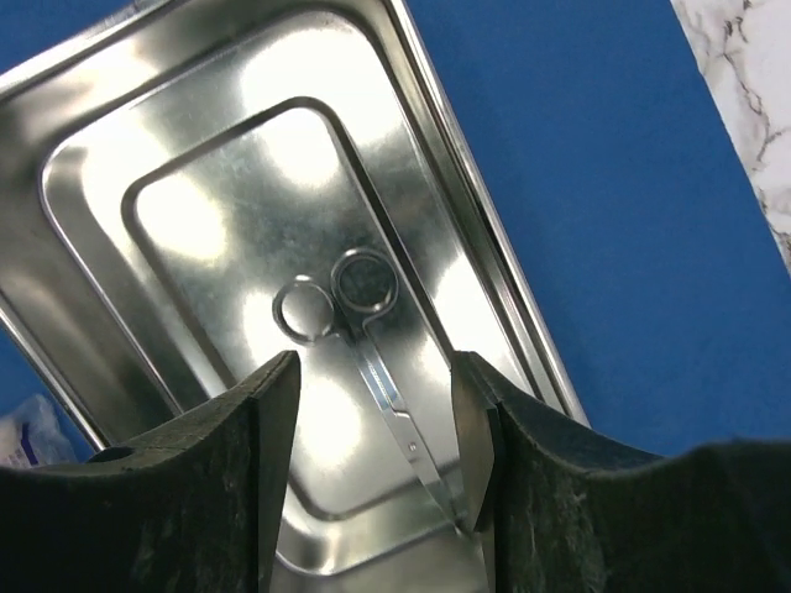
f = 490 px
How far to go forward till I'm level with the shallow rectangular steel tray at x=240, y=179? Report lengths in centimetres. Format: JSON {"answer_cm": 7.7}
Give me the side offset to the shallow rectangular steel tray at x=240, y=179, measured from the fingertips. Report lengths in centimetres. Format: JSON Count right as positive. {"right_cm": -5.4}
